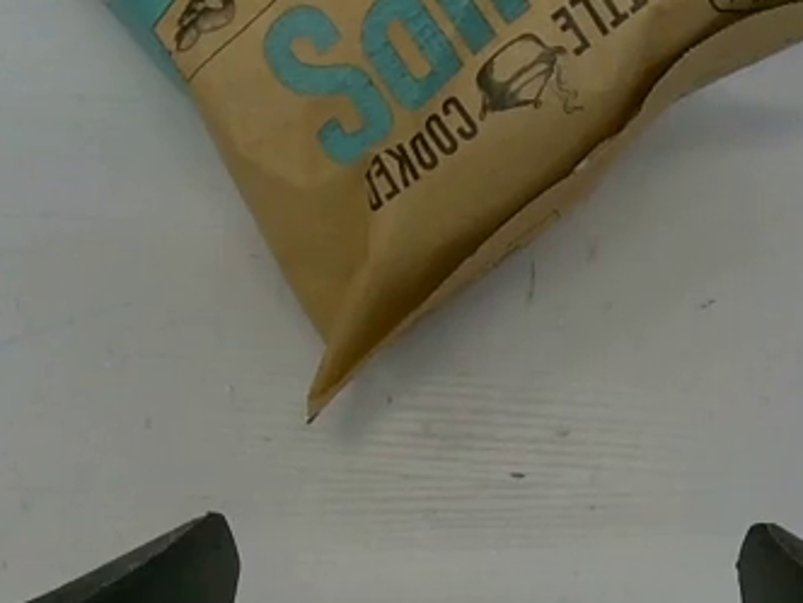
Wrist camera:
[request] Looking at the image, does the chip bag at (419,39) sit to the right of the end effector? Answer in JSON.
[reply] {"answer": false}
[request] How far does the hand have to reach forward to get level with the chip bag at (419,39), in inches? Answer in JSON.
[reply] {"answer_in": 6.4}
